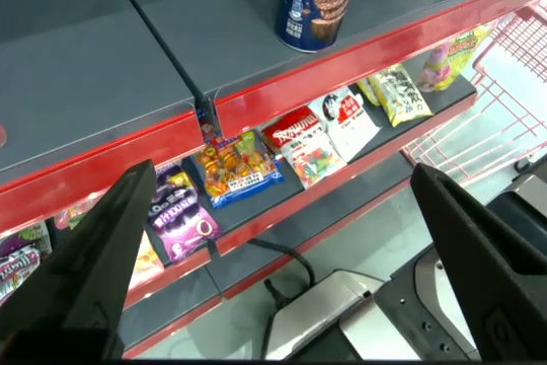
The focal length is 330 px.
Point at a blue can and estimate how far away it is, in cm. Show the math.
Location: (309, 18)
Edges: (277, 26), (339, 26)
Size in the image = 339 − 277 = 62 px
True size ≈ 6.0 cm
Depth = focal length × true size / size in the image = 330 × 6.0 / 62 = 31.9 cm
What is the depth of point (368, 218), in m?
1.351
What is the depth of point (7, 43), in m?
0.297
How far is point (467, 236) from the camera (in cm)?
9.3
